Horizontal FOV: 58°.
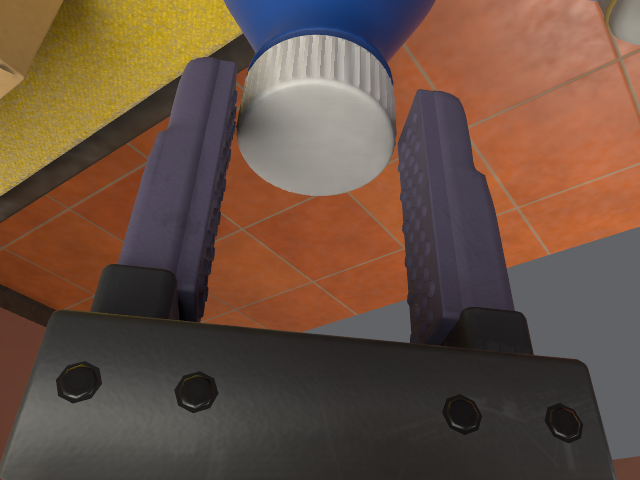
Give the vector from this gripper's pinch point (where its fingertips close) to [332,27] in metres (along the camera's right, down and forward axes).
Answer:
(0.002, -0.017, 0.000)

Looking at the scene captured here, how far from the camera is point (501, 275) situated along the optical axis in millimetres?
95

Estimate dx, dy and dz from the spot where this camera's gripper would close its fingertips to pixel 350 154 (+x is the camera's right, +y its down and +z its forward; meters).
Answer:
(0.006, 0.010, 0.005)

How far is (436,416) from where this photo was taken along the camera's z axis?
0.069 m

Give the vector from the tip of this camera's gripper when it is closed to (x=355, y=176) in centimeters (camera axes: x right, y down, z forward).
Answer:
(0.8, 1.5, 1.1)

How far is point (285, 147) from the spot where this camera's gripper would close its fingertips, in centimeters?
1.3

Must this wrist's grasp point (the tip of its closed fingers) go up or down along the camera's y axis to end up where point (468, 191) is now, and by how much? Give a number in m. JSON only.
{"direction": "down", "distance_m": 0.021}

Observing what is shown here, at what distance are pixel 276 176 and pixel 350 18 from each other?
41 millimetres

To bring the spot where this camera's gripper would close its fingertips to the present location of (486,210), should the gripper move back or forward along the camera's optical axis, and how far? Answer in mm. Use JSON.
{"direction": "back", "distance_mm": 24}

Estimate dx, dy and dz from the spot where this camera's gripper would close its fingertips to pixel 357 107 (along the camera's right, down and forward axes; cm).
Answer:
(0.7, 0.2, -0.6)

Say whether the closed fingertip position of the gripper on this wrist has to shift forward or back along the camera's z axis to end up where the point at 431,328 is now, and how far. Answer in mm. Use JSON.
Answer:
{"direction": "back", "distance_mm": 32}

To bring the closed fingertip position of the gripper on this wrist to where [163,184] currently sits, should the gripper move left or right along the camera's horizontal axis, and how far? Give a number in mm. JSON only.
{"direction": "left", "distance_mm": 26}

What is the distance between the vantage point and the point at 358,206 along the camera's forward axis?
6.772 ft

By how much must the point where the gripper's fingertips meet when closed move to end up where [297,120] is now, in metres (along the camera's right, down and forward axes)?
(-0.005, 0.004, -0.003)

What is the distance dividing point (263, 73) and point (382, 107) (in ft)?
0.087

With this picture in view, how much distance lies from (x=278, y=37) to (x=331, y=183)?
35mm

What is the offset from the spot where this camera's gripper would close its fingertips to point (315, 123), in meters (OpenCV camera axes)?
(-0.002, 0.005, -0.002)

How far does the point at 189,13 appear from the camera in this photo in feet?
1.608

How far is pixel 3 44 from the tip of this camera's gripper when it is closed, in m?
0.346

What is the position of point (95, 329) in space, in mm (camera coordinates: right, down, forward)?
(-27, 11, 68)
